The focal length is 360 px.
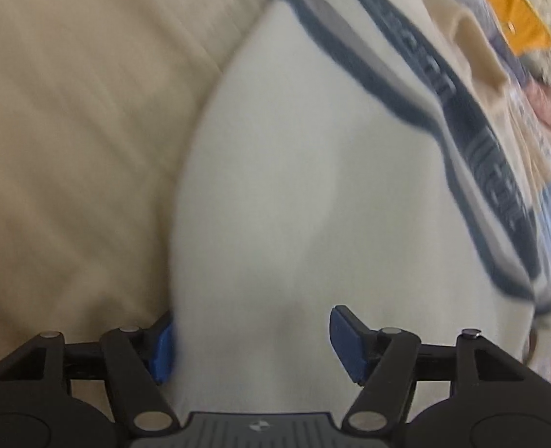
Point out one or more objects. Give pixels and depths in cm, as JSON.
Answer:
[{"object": "cream knit sweater", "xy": [311, 175], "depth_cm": 21.0}, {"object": "beige bedspread", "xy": [33, 117], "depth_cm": 12.5}]

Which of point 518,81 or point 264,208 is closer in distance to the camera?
point 264,208

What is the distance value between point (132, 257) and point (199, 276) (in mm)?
30

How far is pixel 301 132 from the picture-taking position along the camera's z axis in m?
0.212

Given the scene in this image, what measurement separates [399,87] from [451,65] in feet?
0.523

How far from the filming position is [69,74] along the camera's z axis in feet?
0.448

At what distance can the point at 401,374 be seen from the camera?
0.077 m

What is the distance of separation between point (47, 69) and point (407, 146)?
24.7 centimetres

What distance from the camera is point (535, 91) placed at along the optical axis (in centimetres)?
67.7

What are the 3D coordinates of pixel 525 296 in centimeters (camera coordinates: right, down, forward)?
(33.3, 9.5, 39.1)

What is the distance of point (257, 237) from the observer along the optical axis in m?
0.175

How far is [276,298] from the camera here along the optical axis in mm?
172

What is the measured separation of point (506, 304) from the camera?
0.360 m

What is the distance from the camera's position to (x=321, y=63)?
0.791 ft

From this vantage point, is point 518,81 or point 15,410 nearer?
point 15,410

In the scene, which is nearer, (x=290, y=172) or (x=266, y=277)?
(x=266, y=277)

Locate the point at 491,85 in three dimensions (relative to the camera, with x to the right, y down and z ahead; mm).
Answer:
(346, -220, 473)

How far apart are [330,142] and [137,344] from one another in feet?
0.573
